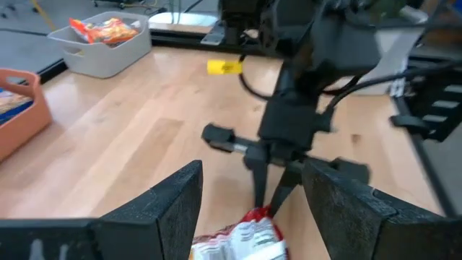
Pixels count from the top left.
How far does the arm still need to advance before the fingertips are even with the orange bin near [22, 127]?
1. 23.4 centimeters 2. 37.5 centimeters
1
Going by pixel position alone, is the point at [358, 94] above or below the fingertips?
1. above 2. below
1
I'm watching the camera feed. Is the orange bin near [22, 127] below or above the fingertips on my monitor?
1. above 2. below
1
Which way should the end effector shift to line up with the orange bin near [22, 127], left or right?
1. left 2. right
1
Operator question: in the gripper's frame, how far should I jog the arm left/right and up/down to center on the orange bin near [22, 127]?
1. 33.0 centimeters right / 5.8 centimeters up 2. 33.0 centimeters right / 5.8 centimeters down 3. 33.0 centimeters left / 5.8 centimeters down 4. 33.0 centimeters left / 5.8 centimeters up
3
